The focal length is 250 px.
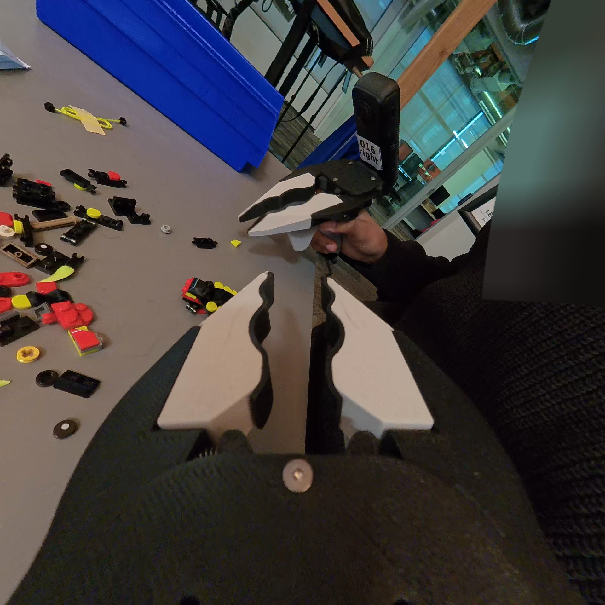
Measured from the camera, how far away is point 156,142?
0.306m

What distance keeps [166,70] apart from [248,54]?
5.448 m

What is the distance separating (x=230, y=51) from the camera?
445mm

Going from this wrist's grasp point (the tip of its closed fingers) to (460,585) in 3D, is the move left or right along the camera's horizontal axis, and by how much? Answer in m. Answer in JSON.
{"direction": "right", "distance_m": 0.024}

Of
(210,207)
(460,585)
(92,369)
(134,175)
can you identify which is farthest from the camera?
(210,207)

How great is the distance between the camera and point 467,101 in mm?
4647

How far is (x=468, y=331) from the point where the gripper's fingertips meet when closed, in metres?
0.160

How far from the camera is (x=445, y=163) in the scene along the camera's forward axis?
16.141ft

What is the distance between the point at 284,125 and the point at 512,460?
4732 mm

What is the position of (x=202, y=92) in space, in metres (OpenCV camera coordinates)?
(-0.130, -0.275, 0.332)

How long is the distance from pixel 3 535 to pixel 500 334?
28.3 centimetres

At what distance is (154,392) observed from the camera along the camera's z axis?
0.071 metres

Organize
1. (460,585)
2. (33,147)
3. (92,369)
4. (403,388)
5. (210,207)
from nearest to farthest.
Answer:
1. (460,585)
2. (403,388)
3. (92,369)
4. (33,147)
5. (210,207)

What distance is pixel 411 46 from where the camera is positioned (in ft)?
13.408

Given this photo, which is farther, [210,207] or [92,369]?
[210,207]

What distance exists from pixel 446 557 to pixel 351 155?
64.94 inches

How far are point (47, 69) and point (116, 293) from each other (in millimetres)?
275

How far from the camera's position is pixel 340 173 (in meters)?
0.288

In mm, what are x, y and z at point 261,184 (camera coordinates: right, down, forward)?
(-71, -207, 445)

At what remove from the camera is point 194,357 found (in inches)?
3.22

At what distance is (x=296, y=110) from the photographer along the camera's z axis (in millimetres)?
4416

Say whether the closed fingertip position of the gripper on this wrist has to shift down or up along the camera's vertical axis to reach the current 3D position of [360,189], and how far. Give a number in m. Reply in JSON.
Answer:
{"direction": "up", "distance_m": 0.107}

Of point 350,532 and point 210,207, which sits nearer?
point 350,532

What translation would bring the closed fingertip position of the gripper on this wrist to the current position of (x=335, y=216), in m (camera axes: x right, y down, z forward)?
(0.033, -0.073, 0.106)

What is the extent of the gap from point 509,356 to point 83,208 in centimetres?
32.5

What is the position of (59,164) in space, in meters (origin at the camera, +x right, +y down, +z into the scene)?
(-0.192, -0.109, 0.200)

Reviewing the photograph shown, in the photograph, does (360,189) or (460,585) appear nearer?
(460,585)
